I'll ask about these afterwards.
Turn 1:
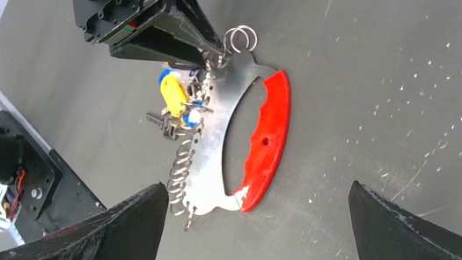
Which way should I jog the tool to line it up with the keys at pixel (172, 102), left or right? left
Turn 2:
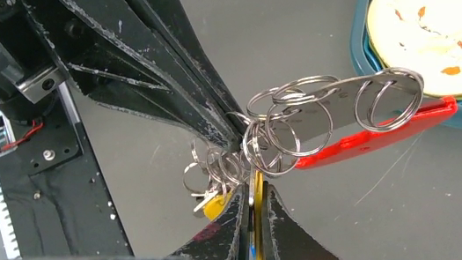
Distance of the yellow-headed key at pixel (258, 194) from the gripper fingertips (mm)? 21
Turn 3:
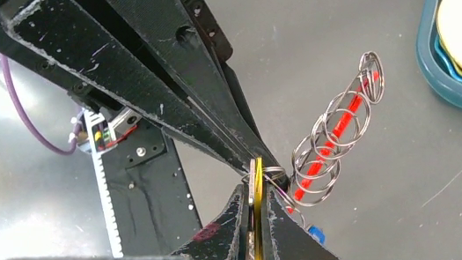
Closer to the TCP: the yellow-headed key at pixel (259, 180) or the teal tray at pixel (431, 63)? yellow-headed key
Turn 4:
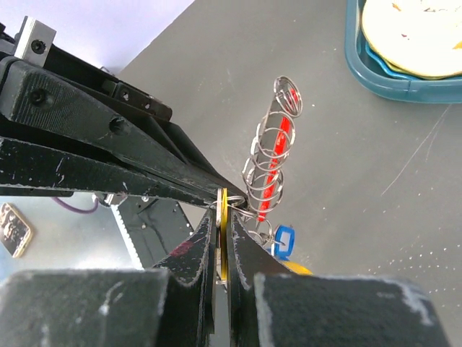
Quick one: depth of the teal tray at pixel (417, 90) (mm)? 327
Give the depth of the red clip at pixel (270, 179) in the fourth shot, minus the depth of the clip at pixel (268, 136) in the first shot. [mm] -121
